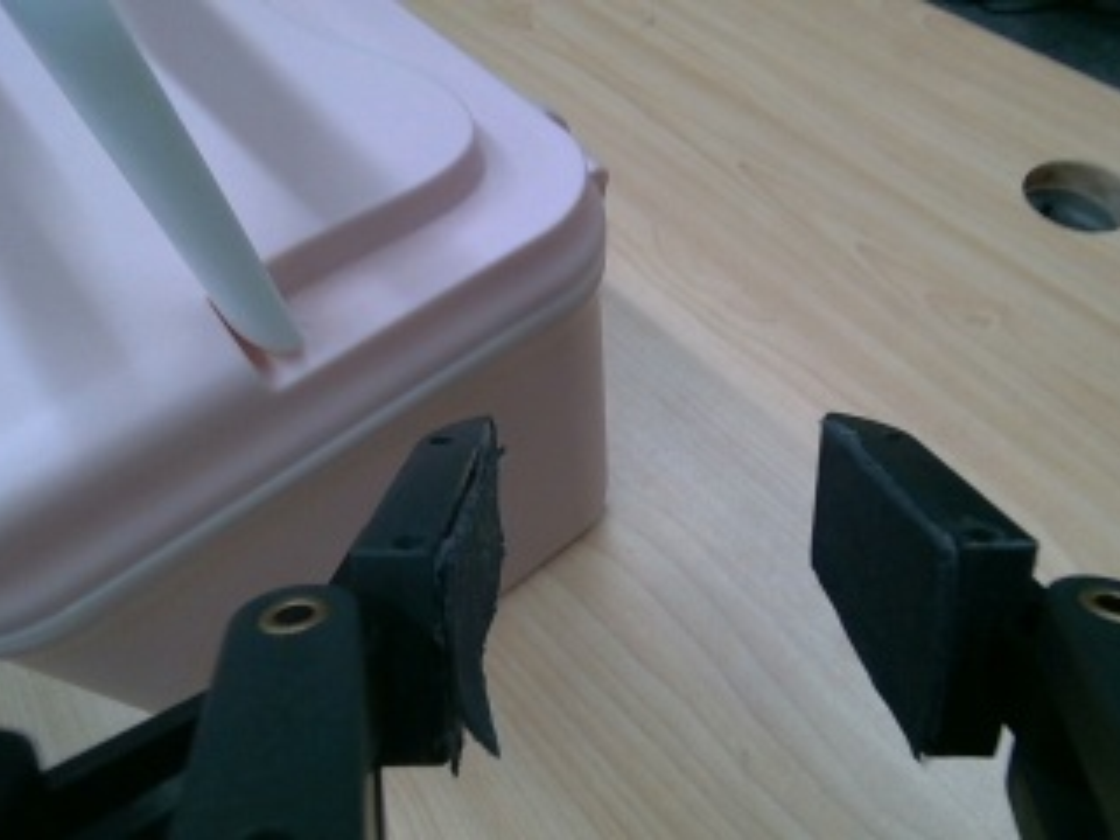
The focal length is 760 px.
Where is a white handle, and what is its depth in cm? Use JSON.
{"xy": [246, 292], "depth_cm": 12.3}
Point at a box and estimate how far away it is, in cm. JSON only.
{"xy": [127, 470], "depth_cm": 12.5}
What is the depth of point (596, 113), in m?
0.406
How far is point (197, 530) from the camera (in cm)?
13.8
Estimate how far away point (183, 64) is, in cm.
17.2
